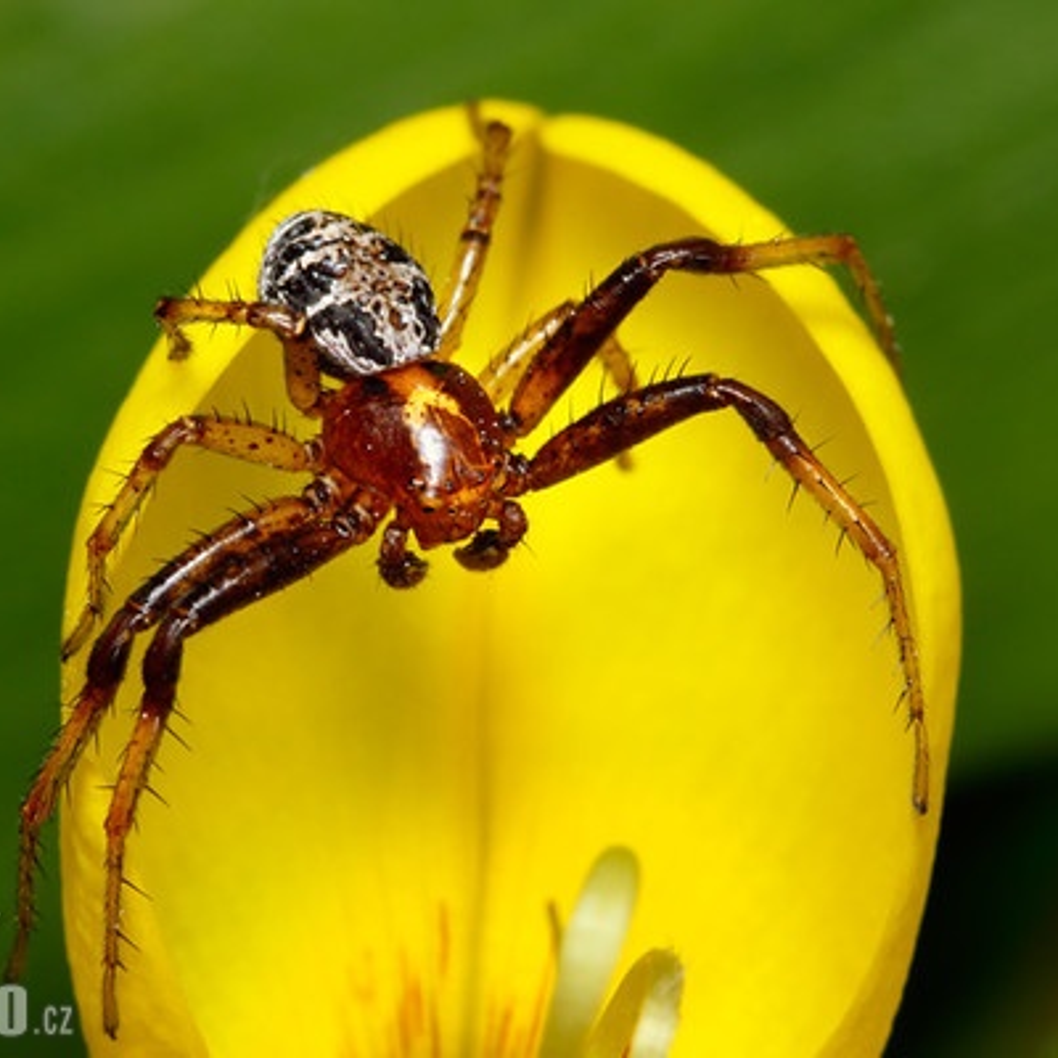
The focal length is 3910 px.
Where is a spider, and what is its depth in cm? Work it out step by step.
Location: (398, 466)
Opposite edges: (64, 649), (850, 236)
Apparent span = √((850 - 64)² + (649 - 236)²) = 888 px
Actual span ≈ 1.2 cm
Depth = focal length · actual span / apparent span = 3910 · 1.2 / 888 = 5.3 cm
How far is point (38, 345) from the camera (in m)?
0.055
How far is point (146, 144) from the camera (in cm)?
5.5
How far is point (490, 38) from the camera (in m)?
0.056
